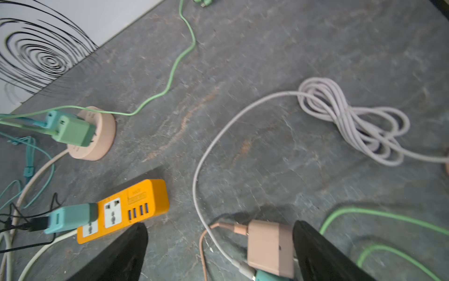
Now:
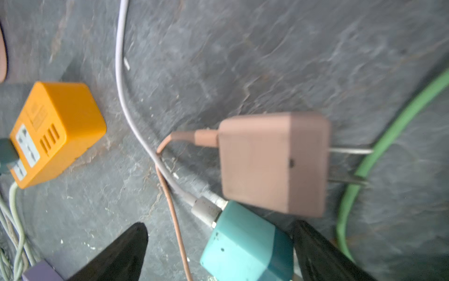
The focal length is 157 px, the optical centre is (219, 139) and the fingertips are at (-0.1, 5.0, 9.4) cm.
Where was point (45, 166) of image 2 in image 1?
[121, 228]
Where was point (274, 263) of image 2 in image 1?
out of view
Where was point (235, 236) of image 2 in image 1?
out of view
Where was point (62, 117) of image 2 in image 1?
[155, 201]
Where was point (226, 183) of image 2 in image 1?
[249, 255]
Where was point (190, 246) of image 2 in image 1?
out of view
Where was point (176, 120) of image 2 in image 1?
[219, 214]
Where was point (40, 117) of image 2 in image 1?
[138, 197]
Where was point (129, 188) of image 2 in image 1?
[171, 255]
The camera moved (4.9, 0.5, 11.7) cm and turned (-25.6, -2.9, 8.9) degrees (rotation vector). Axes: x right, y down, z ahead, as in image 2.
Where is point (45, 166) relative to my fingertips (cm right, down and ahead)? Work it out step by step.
In image 1: (121, 228)
Lens distortion: small
With the camera's turn undone = (121, 228) rotated by (25.6, 2.9, -8.9) degrees = (152, 160)
Shift in x = 152 - 45 = 107 px
Pixels from centre = 152 - 219 = -67 px
Depth = (focal length * move right - pixels from centre * move ahead) / shift = (157 * 4.9 - (-67) * 11.7) / 107 = (769.3 - (-783.9)) / 107 = 1553.2 / 107 = 14.5 cm
Right of the camera = (x - centre x) * depth / focal length = (45 - 219) * 14.5 / 157 = -16.1 cm
Down from the camera = (y - centre y) * depth / focal length = (166 - 139) * 14.5 / 157 = 2.5 cm
From the fingertips = (right, down, depth) - fingertips = (-16.1, 2.5, 14.5) - (-0.1, 5.0, 9.4) = (-16.0, -2.5, 5.1) cm
Between the fingers? no
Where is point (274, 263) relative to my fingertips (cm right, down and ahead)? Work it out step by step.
In image 1: out of view, so can't triangulate
Depth by eye ≈ 8.1 cm
Right of the camera ≈ 2.8 cm
Down from the camera ≈ 6.0 cm
From the fingertips = (right, down, depth) - fingertips = (2.8, 6.0, 8.1) - (-0.1, 5.0, 9.4) = (2.9, 1.0, -1.3) cm
Between the fingers? maybe
